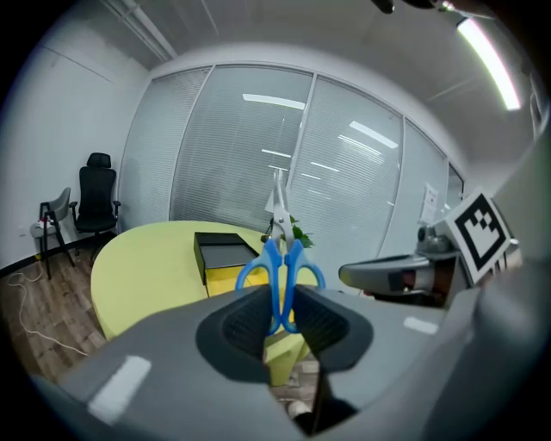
Input: Based on this photo, what's the distance between the container at (x=223, y=257) and point (x=386, y=215)? Tell me briefly.
Output: Just about 1443 millimetres.
Input: Give the depth of the container at (x=223, y=257) relative to the camera. Tell me briefly.
Output: 408 millimetres, roughly.
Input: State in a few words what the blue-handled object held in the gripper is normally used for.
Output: Cutting paper and similar materials
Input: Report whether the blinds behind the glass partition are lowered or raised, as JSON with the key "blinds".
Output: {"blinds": "lowered"}
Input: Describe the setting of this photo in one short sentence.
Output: It is an office-like room with a wood-look floor and a glass partition with blinds.
Input: How far does the camera sit from point (x=380, y=264)? Tell me briefly.
Output: Estimated at 115 millimetres.
